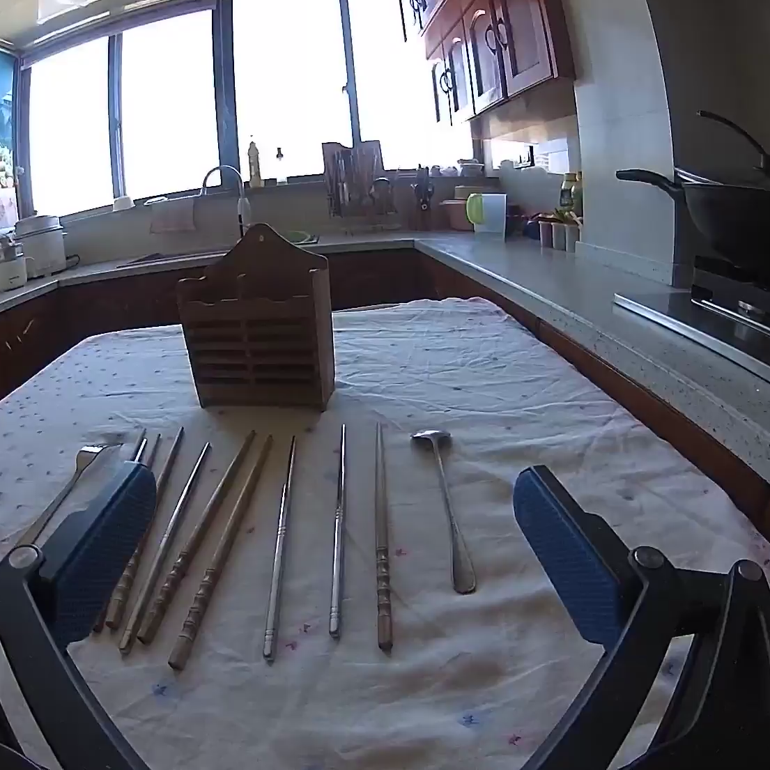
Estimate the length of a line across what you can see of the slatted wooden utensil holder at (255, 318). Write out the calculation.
Physical span: about 19.1 cm
Edge pixels: (249, 228), (260, 404)
Span in pixels = sqrt((260 - 249)^2 + (404 - 228)^2) = 176 px
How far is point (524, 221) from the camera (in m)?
1.499
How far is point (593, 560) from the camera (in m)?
0.061
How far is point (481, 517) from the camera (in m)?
0.256
